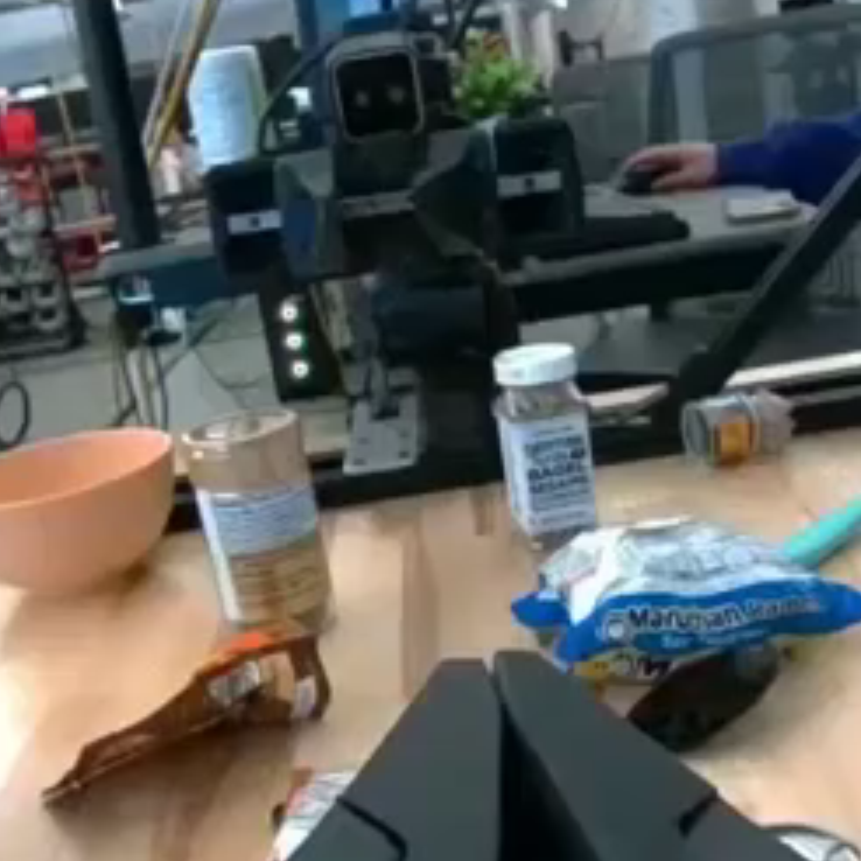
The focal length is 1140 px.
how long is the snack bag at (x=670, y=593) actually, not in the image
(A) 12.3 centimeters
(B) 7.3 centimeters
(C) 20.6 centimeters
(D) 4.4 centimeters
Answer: (A)
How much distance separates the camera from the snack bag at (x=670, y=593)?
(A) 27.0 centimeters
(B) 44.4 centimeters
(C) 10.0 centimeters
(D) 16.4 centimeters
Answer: (B)
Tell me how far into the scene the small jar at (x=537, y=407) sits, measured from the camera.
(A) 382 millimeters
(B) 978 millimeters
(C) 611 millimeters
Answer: (C)
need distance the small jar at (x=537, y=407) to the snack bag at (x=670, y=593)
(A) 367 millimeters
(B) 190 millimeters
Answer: (B)
